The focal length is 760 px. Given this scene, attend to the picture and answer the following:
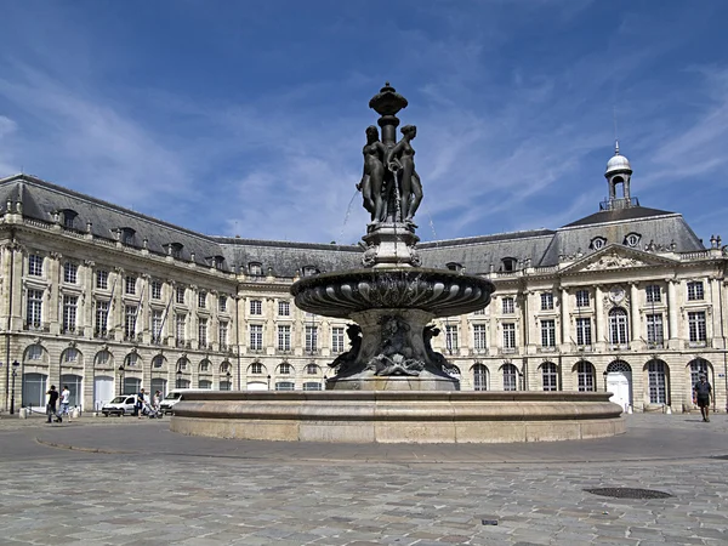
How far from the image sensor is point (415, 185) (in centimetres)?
1850

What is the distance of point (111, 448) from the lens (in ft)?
41.7

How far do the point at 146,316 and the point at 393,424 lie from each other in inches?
1903

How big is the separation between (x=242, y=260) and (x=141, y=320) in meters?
15.9

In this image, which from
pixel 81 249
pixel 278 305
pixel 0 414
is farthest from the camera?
pixel 278 305

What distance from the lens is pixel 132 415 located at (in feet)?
134

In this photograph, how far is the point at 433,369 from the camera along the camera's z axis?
1766 cm

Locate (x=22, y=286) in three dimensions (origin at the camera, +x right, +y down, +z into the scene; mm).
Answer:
(-21174, 865, 47344)

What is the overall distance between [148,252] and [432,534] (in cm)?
5504

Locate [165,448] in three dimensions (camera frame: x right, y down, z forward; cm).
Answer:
(-326, 288, 1256)

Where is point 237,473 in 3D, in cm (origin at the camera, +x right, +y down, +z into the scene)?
(-155, 246, 935)

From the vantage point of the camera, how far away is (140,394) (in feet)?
132

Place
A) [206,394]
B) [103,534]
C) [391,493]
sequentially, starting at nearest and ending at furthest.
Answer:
[103,534] → [391,493] → [206,394]

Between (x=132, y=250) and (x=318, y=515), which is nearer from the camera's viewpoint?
(x=318, y=515)

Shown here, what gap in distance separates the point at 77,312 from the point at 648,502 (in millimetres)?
49539

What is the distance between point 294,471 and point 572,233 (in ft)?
203

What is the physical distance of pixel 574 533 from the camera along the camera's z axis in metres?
6.00

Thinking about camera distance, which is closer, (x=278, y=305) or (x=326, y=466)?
(x=326, y=466)

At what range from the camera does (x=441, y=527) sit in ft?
20.3

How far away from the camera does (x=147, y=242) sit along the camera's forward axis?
195 ft

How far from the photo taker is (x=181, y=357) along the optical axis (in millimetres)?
61250

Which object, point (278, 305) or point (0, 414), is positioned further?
point (278, 305)

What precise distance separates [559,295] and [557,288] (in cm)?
67
